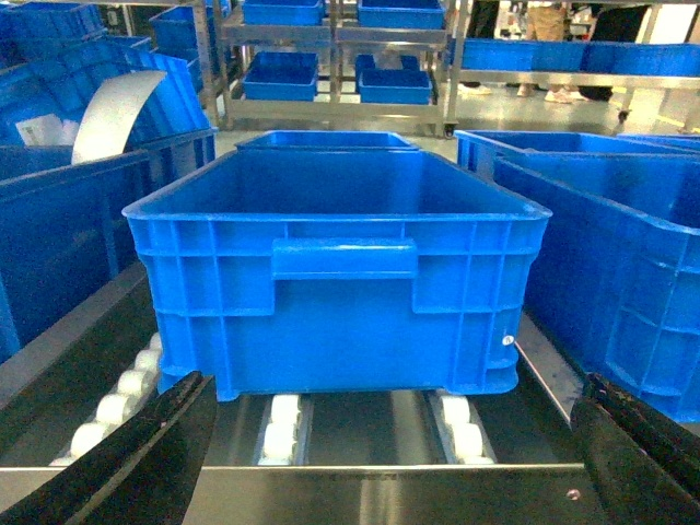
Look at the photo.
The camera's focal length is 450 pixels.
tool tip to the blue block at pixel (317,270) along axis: 19.3cm
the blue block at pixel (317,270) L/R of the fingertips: left
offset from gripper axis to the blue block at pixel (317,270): left by 3.7cm, down by 8.6cm
